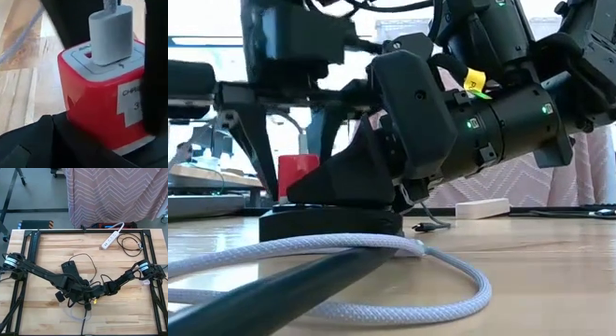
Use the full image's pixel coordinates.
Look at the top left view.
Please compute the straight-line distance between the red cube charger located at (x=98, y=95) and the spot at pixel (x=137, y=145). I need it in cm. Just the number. 3.3
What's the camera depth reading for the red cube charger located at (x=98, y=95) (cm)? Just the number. 8.4
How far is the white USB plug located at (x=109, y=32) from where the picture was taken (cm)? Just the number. 8.5
